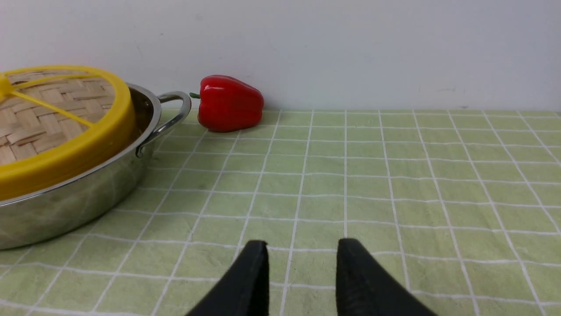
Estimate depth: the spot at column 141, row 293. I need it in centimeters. Roughly 31.2 cm from the viewpoint.
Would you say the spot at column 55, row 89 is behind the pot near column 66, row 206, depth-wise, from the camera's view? yes
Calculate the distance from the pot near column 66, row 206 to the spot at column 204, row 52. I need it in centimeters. About 29.9 cm, straight-line.
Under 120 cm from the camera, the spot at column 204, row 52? yes
